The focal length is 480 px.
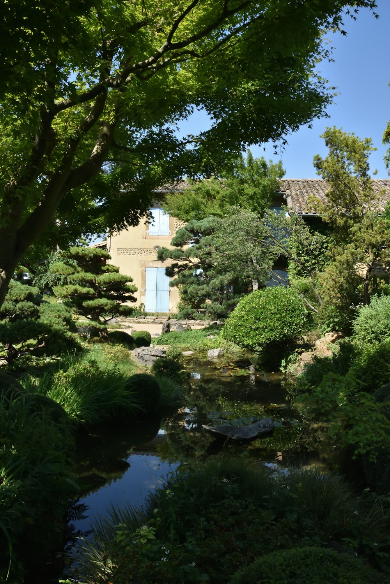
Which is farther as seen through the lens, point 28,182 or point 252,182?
point 252,182

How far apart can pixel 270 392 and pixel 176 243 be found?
30.0 feet

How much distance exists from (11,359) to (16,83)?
648 centimetres

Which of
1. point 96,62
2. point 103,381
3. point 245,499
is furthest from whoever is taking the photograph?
point 103,381

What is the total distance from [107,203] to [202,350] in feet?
25.1

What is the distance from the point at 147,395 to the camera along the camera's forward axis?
7762mm

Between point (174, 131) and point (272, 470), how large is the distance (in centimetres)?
442

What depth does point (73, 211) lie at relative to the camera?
260 inches

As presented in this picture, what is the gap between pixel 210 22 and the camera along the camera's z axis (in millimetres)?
4727

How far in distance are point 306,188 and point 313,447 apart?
48.4 feet

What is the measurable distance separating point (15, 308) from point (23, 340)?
0.79 meters

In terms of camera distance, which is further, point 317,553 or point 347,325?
point 347,325

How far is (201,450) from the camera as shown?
609 centimetres

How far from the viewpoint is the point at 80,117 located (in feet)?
19.9

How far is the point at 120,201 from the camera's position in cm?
700

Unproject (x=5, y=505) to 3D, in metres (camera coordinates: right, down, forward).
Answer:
(-1.28, 1.44, 3.21)

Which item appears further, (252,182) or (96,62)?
(252,182)

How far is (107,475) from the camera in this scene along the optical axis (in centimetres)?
531

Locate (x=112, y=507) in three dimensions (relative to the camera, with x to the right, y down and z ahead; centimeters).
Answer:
(-74, 192, 424)

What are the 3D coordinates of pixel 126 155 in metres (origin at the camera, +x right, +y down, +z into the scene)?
(-1.00, -2.01, 6.99)

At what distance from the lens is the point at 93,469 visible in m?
5.49

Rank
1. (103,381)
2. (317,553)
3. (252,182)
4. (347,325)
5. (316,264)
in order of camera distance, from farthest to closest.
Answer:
(252,182), (316,264), (347,325), (103,381), (317,553)

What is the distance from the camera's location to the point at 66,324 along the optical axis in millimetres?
9836
